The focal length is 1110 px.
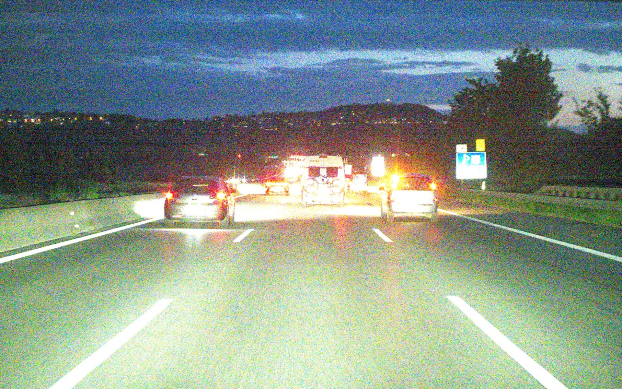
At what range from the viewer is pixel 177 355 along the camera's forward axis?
9.38 m

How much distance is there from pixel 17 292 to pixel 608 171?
46.0m

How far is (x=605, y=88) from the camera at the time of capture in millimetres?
61800

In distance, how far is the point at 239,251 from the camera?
22.1 m

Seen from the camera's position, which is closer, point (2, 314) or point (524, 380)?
point (524, 380)

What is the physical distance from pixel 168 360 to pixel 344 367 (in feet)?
4.78

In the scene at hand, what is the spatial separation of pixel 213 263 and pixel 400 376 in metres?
10.9

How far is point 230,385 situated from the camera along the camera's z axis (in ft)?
26.8

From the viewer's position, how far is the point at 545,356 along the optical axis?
31.3 ft

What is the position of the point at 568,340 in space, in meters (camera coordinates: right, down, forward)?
(2.45, 1.40, 10.46)

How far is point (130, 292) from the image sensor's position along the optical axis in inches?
564

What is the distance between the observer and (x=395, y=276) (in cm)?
1706

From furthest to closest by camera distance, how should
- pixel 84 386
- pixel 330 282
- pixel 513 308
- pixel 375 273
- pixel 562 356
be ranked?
pixel 375 273
pixel 330 282
pixel 513 308
pixel 562 356
pixel 84 386

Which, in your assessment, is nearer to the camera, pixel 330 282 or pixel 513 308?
pixel 513 308

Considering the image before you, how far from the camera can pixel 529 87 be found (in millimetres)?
79396

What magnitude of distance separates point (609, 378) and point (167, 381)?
3340 mm

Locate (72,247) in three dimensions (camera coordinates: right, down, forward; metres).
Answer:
(-4.83, 1.16, 22.68)

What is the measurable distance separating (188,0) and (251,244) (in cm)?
547

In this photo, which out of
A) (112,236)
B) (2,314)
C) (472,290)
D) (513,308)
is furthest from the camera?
(112,236)

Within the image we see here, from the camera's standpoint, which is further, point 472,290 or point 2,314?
point 472,290

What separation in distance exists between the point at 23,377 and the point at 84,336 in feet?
7.00

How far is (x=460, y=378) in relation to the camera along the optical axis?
27.8 feet

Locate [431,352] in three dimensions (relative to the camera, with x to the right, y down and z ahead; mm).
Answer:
(1075, 1409, 9711)
